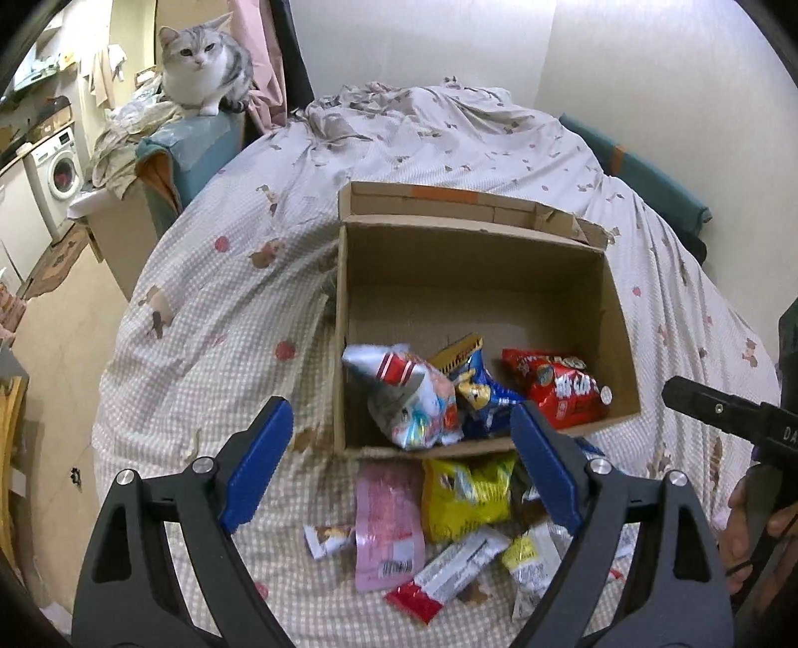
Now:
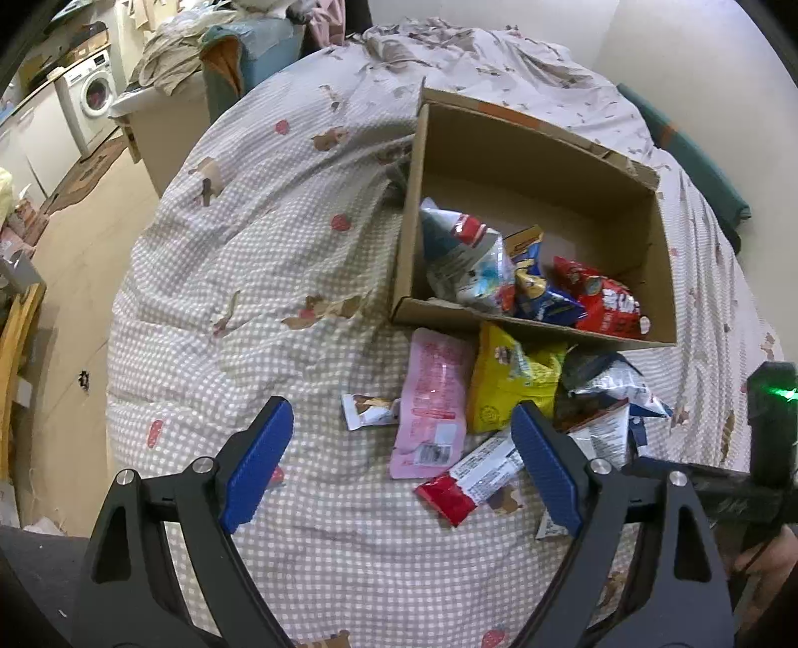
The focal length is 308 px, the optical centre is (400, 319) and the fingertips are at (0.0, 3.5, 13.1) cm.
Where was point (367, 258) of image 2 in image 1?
[313, 385]
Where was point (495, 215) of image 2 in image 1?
[437, 318]
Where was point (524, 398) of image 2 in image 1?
[472, 517]
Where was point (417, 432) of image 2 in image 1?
[376, 553]
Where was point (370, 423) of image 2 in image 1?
[332, 551]
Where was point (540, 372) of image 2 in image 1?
[485, 491]
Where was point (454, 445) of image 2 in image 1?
[415, 556]
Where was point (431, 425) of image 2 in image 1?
[388, 545]
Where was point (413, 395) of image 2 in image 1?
[367, 523]
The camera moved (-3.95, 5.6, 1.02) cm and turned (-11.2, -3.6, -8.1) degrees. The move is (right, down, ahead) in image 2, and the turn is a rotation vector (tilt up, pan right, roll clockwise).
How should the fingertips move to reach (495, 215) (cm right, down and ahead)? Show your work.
In image 1: (437, 318)
Lens distortion: too large to triangulate
Depth by eye: about 31.5 cm
Right of the camera: about 10.5 cm
Down from the camera: about -11.5 cm
From the fingertips = (right, down, depth) - fingertips = (10.5, -11.5, 31.5) - (0.0, 3.5, 13.1) = (10.5, -15.0, 18.4) cm
Between the fingers? no
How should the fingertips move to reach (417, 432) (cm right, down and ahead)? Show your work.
In image 1: (376, 553)
Lens distortion: too large to triangulate
Depth by eye: about 20.2 cm
Right of the camera: about 1.2 cm
Down from the camera: about 7.8 cm
From the fingertips = (right, down, depth) - fingertips = (1.2, 7.8, 20.2) - (0.0, 3.5, 13.1) = (1.2, 4.3, 7.1) cm
Between the fingers? no
